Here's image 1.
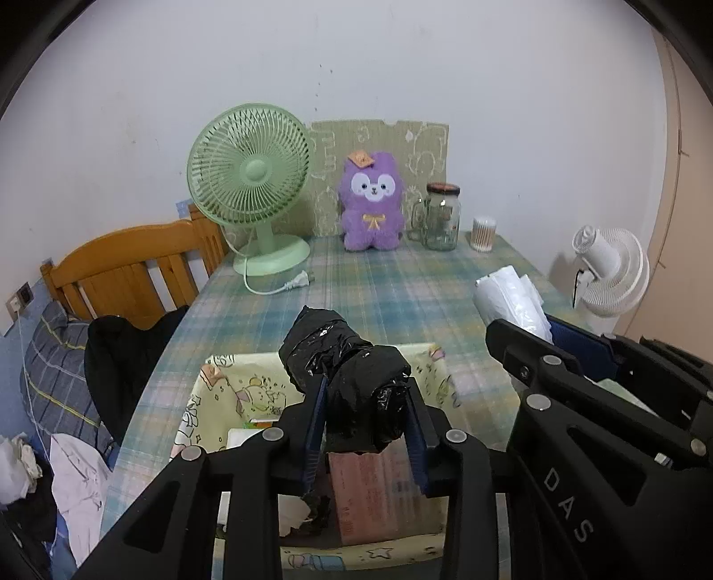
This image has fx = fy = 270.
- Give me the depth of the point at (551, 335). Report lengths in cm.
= 10.7
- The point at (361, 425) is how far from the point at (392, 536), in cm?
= 12.5
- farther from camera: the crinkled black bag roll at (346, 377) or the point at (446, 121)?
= point at (446, 121)
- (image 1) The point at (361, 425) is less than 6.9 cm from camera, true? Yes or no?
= no
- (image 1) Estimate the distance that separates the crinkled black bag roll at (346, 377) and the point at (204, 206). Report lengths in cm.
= 40.9
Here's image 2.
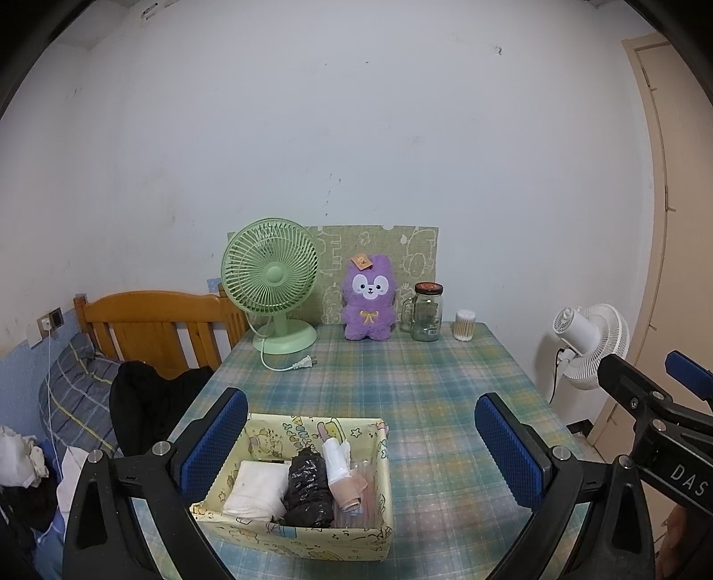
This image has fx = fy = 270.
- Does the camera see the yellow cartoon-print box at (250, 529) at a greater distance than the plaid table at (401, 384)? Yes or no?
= no
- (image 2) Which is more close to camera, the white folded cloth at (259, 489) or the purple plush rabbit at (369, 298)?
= white folded cloth
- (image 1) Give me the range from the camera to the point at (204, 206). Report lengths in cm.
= 36.8
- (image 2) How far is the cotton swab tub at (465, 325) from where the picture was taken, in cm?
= 67.5
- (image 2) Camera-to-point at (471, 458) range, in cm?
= 34.4
